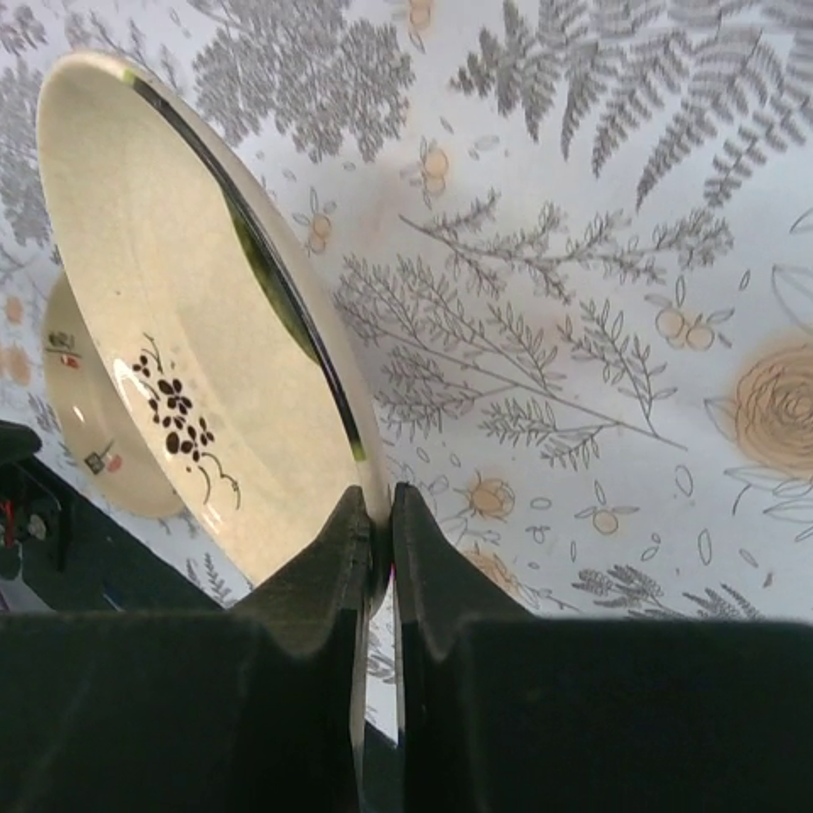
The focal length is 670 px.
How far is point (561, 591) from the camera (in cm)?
26.5
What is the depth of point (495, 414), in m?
0.263
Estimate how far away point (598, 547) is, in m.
0.252
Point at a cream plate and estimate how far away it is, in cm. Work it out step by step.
Pixel: (102, 436)
Endpoints: (44, 319), (145, 515)
Span in pixels = √((145 − 44)² + (515 − 319)²) = 220 px
Physical span ≈ 13.1 cm
Depth = focal length × physical span ÷ span in pixels = 670 × 13.1 ÷ 220 = 39.9 cm
